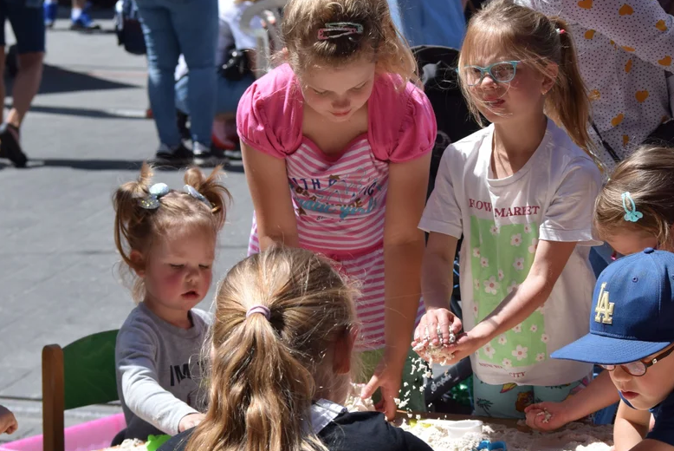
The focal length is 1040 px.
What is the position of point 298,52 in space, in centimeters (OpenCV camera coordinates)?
(-10, -43, 263)

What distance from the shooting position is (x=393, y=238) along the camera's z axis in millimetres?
2812

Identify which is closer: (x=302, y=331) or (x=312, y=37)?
(x=302, y=331)

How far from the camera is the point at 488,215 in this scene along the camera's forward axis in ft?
8.89

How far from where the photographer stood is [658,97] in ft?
9.93

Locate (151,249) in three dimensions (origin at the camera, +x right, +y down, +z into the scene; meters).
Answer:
(-0.51, 0.07, 2.85)

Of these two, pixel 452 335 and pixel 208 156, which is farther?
pixel 208 156

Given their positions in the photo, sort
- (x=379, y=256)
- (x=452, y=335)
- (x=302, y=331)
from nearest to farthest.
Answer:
(x=302, y=331) < (x=452, y=335) < (x=379, y=256)

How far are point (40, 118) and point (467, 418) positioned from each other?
736cm

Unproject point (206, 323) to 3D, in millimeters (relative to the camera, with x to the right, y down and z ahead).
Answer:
(-366, 276, 2925)

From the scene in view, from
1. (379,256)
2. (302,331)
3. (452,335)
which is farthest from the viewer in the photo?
(379,256)

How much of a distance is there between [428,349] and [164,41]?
180 inches

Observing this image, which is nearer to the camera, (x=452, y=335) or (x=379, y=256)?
(x=452, y=335)

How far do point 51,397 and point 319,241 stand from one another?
2.72 ft

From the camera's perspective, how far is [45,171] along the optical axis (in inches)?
291

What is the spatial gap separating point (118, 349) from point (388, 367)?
71cm

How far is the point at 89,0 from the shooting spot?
16145mm

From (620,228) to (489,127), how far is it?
20.1 inches

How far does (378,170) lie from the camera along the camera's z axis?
283 centimetres

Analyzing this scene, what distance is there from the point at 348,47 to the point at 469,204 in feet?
1.73

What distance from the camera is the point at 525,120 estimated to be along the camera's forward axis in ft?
8.69

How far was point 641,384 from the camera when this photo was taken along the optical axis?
1949 millimetres

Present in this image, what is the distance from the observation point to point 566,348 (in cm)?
197
